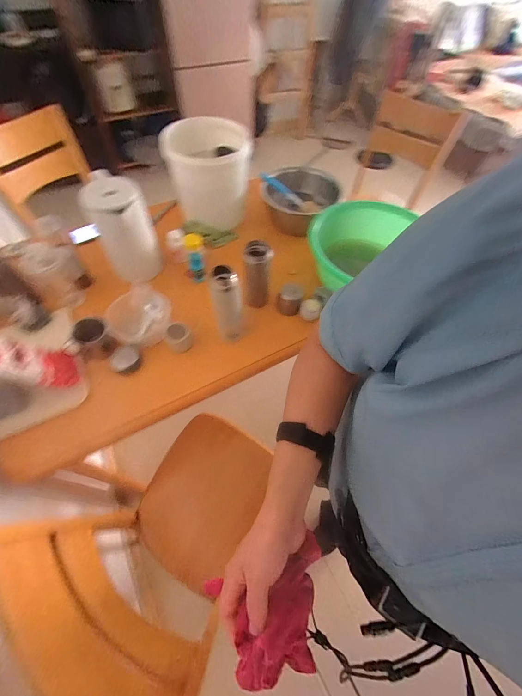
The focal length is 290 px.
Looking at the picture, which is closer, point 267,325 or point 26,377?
point 26,377

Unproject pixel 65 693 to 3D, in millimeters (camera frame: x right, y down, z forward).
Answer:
(-245, 433, 361)

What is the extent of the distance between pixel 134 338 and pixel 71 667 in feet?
1.843

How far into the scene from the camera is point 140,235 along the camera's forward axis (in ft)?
2.591

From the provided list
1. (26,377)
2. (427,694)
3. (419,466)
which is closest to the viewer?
(419,466)

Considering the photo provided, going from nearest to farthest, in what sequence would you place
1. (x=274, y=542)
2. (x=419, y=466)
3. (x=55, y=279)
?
(x=419, y=466), (x=274, y=542), (x=55, y=279)

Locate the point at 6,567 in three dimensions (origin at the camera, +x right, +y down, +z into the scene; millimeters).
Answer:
(-374, 323, 423)

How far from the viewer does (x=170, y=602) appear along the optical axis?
1007 mm

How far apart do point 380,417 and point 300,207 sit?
937 mm

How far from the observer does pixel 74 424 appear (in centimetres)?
63.9

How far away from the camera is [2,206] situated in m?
1.292

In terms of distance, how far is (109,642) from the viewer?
0.468 meters

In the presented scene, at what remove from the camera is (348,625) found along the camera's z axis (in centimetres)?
98.5

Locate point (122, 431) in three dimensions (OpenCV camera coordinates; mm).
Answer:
(-322, 195, 670)

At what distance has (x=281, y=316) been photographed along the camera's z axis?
0.806 m

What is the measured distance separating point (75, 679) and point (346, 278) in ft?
2.798

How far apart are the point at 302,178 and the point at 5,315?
1.009 metres

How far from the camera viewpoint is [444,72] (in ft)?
6.456

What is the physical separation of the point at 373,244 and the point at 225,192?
20.41 inches

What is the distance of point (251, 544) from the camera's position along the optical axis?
0.300 metres

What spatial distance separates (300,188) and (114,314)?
81.4 cm

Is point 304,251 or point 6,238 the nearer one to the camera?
point 304,251

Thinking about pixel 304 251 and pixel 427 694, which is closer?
pixel 427 694
